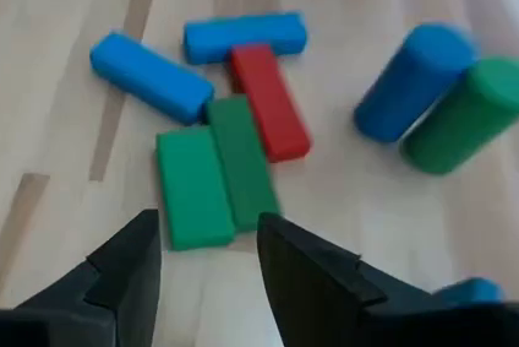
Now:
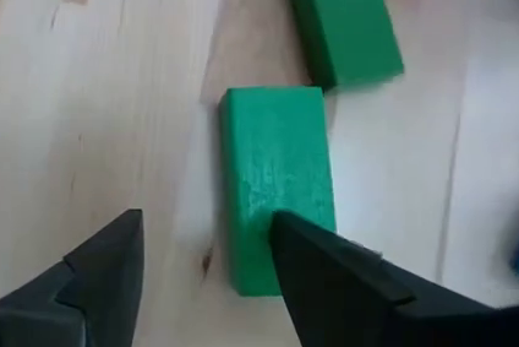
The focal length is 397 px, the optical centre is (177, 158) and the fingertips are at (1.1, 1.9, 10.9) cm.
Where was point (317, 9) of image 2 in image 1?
[229, 178]
